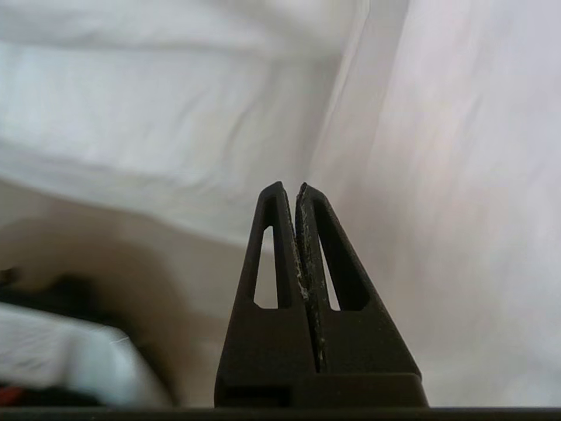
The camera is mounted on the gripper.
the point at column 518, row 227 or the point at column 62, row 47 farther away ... The point at column 518, row 227.
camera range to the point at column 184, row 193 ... 0.243 m.
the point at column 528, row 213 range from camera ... 0.262 m.
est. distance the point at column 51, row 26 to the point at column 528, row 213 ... 0.304 m.
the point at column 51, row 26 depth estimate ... 0.177 m.
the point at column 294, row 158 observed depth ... 0.235 m.
